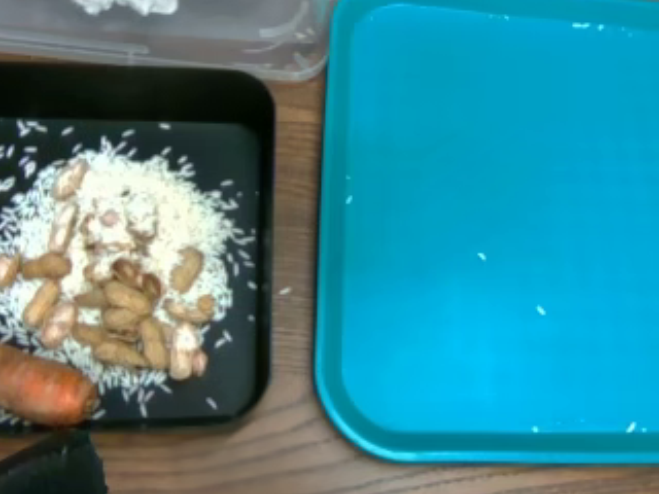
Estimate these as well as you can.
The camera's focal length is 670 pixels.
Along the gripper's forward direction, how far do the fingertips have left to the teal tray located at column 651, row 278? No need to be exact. 27 centimeters in the pointing direction.
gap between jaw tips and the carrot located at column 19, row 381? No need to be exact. About 27 centimeters straight-line.
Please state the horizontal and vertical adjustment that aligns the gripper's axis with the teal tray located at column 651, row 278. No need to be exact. You'd move 14 centimeters right and 13 centimeters down.
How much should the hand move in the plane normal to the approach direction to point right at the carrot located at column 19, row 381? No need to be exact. You'd move 18 centimeters left and 12 centimeters down.
